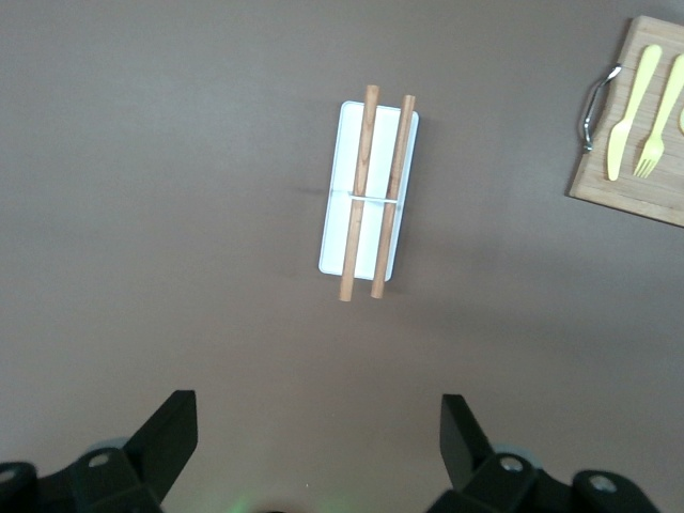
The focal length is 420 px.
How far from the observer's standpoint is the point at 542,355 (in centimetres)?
63.5

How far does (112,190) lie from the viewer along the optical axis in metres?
0.590

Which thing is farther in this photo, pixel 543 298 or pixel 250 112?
pixel 543 298

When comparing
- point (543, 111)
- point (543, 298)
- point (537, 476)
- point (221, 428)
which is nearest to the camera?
point (537, 476)

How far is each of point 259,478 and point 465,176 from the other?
579 millimetres

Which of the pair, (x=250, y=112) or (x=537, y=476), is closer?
(x=537, y=476)

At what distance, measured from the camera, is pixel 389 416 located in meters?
0.657

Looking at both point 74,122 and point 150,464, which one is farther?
point 74,122

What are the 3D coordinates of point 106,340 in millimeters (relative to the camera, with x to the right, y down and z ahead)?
(-369, 123, 635)

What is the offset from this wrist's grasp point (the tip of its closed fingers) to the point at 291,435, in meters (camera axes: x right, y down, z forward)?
(-0.077, 0.219, 0.500)

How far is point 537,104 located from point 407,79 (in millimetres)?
181

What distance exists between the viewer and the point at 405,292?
2.025 feet

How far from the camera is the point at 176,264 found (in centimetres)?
61.1

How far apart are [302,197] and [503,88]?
0.313 meters

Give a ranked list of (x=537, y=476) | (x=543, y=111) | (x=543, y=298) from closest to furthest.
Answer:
(x=537, y=476)
(x=543, y=111)
(x=543, y=298)

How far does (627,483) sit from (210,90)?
60.1 cm

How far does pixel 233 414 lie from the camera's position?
658 millimetres

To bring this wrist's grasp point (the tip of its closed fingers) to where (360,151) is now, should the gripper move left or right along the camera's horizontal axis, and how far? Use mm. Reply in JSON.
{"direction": "right", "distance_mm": 27}

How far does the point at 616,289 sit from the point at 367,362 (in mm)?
389

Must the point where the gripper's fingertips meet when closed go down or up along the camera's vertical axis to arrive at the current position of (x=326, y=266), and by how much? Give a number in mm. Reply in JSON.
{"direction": "up", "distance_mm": 54}

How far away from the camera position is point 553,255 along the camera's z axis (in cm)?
60.5

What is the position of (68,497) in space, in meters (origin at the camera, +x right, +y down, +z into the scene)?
(-0.065, 0.056, 0.097)

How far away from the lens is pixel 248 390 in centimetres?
65.0

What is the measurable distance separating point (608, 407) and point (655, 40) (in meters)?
0.534

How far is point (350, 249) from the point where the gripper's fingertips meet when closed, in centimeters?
32.1

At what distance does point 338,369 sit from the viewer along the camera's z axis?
64.2cm

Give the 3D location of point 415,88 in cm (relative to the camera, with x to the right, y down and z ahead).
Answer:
(9.5, -23.5, 56.1)
